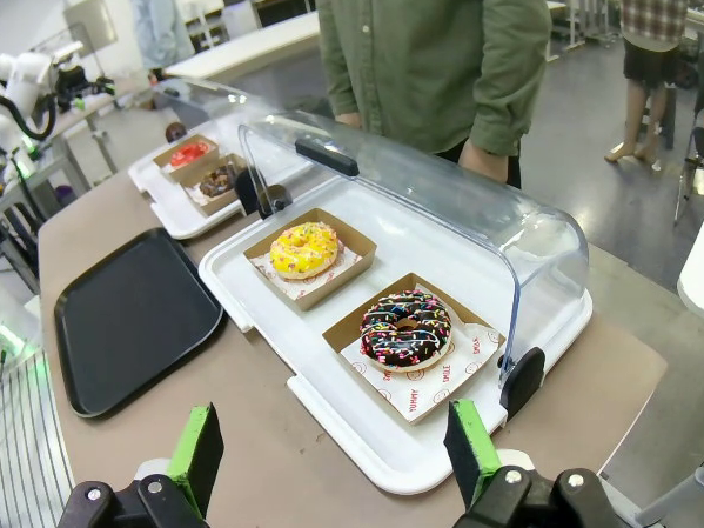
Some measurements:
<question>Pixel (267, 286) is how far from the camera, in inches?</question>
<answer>About 21.5 inches.</answer>
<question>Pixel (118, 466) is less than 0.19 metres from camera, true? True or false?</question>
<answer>False.</answer>
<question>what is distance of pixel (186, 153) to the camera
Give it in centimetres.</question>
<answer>About 87.5 centimetres.</answer>
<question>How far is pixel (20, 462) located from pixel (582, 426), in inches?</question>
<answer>About 32.4 inches.</answer>
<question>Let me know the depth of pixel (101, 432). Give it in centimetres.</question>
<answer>About 42.9 centimetres.</answer>
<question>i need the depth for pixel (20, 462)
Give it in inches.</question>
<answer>About 20.4 inches.</answer>
